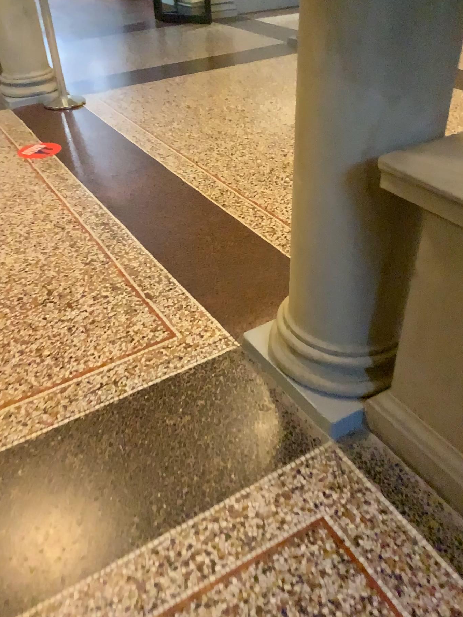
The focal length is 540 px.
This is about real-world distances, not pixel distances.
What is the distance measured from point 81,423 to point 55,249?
1.21 metres

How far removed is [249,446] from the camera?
1.71 metres

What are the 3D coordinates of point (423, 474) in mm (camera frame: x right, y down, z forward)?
(544, 470, 1540)

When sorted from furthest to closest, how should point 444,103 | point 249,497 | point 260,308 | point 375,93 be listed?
point 260,308, point 249,497, point 444,103, point 375,93

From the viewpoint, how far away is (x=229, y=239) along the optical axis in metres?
2.74

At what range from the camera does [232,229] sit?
9.25ft

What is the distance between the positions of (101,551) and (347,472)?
726mm

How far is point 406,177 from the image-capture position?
1212 mm

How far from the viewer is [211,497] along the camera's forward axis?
1.57m

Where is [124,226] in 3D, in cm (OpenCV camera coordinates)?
(-57, -44, 289)

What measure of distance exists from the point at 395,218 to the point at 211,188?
191 centimetres

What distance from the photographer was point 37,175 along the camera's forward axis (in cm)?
350

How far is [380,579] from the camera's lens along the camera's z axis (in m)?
1.37

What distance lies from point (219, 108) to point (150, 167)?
1.24 meters

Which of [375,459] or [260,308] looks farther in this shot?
[260,308]

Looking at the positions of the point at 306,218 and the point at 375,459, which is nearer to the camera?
the point at 306,218

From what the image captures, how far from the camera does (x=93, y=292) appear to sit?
7.87 feet

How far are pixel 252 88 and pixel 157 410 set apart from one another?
12.4 ft

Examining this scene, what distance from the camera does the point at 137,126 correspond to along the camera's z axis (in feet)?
13.8

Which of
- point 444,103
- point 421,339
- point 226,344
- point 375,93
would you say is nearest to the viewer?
point 375,93

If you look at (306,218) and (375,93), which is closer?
(375,93)

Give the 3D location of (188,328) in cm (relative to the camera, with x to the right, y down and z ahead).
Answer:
(-17, 8, 217)

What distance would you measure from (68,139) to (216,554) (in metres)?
3.41
